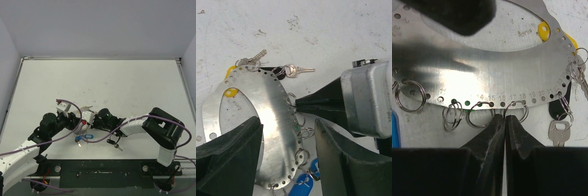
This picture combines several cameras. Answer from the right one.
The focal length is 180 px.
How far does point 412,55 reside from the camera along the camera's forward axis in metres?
0.14

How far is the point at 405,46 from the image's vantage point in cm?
13.6

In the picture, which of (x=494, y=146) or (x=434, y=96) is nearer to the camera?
(x=494, y=146)

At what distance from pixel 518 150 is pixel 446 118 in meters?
0.08

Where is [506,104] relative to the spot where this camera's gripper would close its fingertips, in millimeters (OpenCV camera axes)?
(1, -13, 2)

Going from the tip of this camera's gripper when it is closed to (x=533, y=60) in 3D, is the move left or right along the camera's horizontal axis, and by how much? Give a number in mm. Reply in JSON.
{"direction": "right", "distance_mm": 28}

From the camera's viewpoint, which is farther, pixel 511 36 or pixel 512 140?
pixel 511 36

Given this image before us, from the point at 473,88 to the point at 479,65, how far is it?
2.0 centimetres

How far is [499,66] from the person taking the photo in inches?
6.04

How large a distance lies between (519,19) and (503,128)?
0.10 metres

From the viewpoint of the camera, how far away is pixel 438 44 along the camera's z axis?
0.14m

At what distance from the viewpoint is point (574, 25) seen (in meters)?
0.18

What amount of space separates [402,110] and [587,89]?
0.17 metres

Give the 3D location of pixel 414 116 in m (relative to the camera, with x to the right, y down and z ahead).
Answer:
(-0.055, 0.013, 0.137)

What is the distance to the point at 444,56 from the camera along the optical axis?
14.2 cm

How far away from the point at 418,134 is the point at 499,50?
0.312ft

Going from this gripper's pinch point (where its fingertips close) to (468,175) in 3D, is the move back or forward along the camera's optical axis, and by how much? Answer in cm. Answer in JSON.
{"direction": "back", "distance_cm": 10.4}

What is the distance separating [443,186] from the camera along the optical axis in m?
0.03

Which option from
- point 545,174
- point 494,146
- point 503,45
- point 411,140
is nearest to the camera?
point 545,174

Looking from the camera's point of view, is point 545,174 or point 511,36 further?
point 511,36

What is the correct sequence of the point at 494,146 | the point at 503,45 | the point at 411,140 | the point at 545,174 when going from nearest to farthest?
the point at 545,174
the point at 494,146
the point at 411,140
the point at 503,45

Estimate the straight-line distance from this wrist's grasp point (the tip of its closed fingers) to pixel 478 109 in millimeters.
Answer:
24

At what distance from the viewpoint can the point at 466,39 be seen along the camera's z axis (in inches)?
5.92

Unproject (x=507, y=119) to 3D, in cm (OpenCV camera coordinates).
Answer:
(1.4, 1.7, 14.0)

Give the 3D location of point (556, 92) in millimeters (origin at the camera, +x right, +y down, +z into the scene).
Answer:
(63, -5, 164)

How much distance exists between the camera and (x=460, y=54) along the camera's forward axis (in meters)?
0.15

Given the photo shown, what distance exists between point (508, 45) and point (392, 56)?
9.2cm
